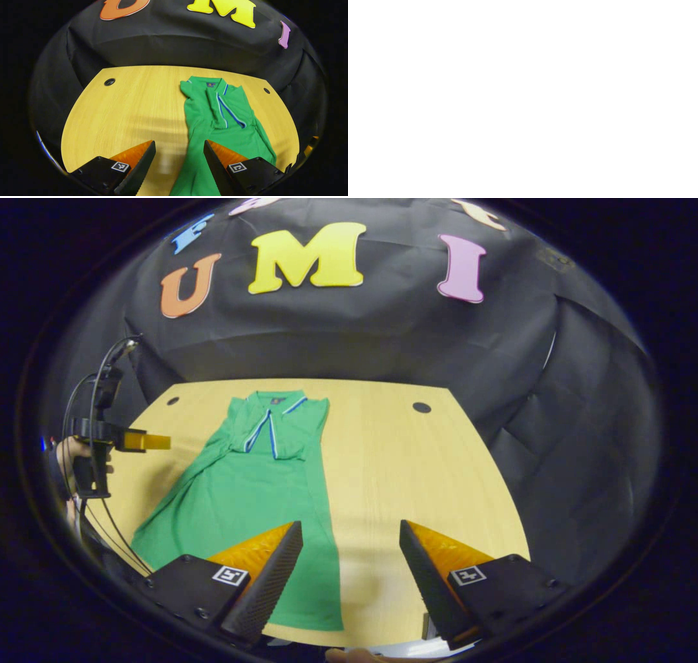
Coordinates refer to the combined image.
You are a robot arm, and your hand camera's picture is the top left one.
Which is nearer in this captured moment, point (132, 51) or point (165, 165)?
point (165, 165)

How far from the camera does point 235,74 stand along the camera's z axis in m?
0.460

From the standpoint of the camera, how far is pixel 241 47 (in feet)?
1.159

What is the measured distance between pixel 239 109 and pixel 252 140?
0.121 meters

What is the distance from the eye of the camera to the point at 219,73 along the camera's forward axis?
0.454 meters

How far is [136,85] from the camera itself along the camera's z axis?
0.377m

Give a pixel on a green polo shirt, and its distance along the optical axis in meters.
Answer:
(221,126), 0.228 meters

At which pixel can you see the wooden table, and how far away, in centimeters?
(129, 113), 28.1 centimeters

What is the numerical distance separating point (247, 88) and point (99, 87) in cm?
68.1

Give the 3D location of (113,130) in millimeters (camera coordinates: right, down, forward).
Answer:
(-175, 101, 233)

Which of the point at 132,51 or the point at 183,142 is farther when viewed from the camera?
the point at 132,51

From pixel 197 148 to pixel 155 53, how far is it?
0.453 m

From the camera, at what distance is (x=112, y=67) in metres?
0.478

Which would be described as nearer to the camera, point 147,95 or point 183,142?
point 183,142

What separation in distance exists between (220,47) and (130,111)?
476 millimetres

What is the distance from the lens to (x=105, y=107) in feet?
0.956

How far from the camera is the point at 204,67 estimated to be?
1.569 feet

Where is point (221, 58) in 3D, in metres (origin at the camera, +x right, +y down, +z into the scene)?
(0.229, -0.227, 0.423)

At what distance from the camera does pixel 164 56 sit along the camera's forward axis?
436mm
